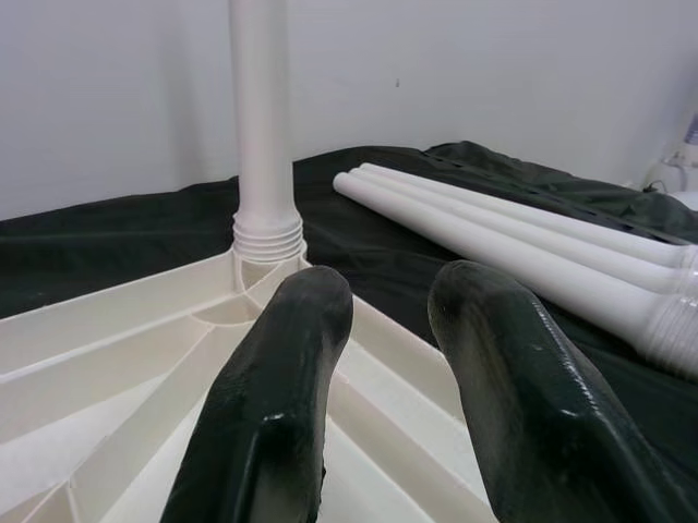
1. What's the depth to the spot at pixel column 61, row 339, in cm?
23 cm.
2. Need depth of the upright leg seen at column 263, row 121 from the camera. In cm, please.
Approximately 28 cm.
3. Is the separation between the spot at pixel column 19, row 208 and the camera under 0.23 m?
no
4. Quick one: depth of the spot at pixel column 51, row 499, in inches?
6 in or so.
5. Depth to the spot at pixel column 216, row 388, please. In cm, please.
6 cm or so.
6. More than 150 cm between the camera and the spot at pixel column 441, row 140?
no
